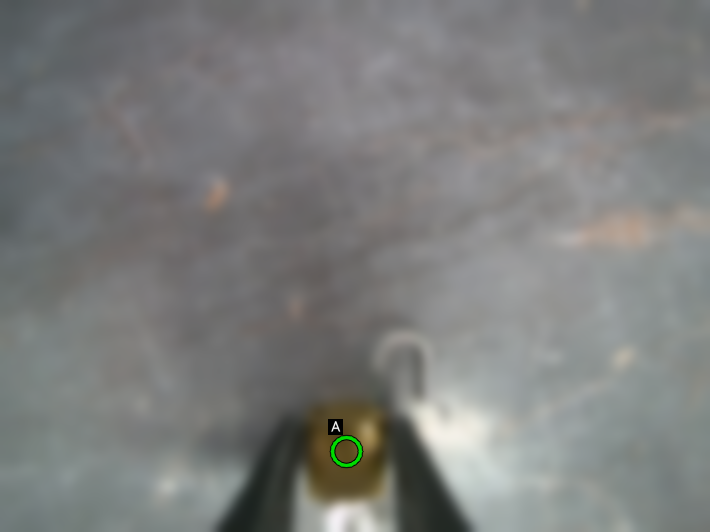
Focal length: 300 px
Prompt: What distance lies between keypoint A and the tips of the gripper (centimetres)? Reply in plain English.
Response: Keypoint A lies roughly 0.7 cm from the fingertips.

